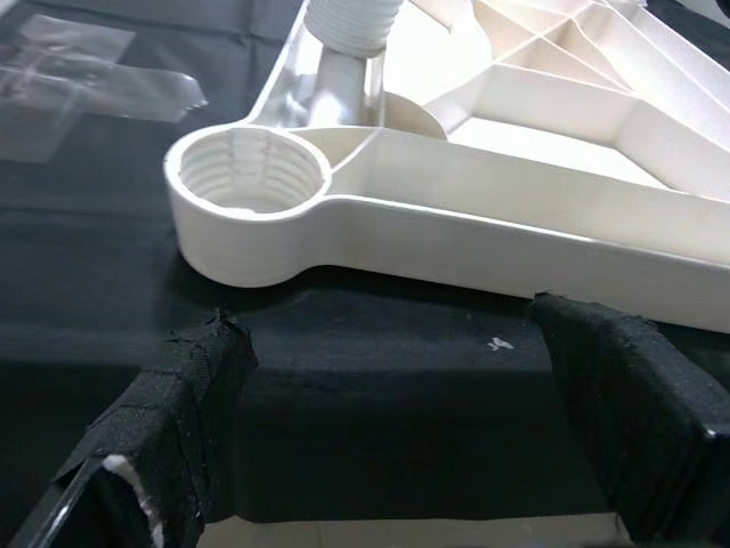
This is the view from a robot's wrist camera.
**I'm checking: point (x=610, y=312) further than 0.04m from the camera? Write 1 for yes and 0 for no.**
1

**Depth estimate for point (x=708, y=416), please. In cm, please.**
Depth: 6.0cm.

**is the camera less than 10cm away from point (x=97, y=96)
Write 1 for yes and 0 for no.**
0

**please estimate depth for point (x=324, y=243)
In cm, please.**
Roughly 17.5cm.

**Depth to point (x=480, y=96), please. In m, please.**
Estimated at 0.305m.

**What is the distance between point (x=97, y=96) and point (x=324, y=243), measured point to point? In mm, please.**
That's roughly 171mm.

